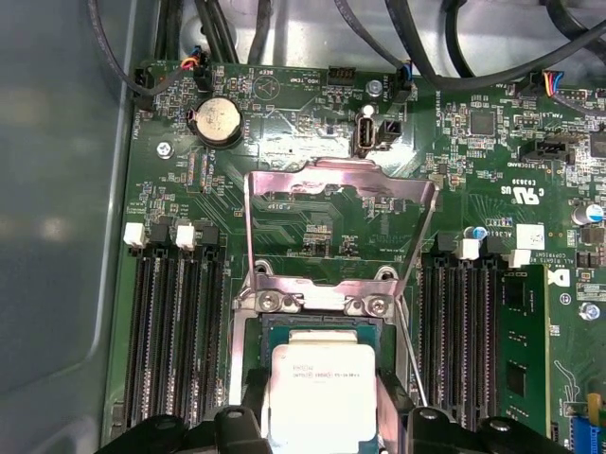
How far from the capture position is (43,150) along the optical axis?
0.12 m

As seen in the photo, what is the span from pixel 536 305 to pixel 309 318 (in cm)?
8.8

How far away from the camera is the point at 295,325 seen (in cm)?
15.8

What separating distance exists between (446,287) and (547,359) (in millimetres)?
45

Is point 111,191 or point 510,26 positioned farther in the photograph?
point 510,26

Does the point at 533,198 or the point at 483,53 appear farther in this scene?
the point at 483,53

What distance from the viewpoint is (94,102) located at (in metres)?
0.14

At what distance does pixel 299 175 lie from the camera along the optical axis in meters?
0.12

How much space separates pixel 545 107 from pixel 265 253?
0.15 m

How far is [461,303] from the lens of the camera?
163mm

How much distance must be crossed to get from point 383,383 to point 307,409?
34mm

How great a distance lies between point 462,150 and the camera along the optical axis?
17.5 cm

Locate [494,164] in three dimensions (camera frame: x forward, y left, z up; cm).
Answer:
(17.5, -9.0, 3.1)

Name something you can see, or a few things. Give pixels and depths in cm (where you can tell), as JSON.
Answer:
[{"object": "thin silvery windowed cpu cover", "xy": [340, 183]}, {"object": "small square silvery-tan cpu", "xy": [317, 388], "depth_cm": 15.0}]

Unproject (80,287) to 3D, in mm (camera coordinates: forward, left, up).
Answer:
(141, 83, -21)

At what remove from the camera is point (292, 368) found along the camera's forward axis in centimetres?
15.1

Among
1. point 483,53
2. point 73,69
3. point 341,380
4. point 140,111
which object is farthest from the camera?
point 483,53

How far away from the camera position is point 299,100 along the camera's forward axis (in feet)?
0.57
